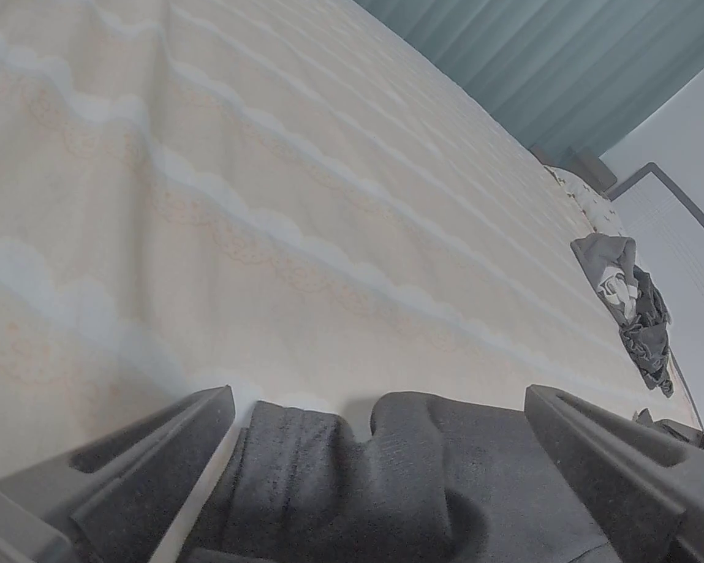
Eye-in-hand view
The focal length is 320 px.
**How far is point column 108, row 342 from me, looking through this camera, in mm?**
79 mm

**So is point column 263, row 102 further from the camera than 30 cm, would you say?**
No

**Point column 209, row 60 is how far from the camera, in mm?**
172 mm

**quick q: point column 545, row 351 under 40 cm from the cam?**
Yes

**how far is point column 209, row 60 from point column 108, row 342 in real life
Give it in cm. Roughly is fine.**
19 cm

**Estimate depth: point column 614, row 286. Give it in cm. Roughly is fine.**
52 cm

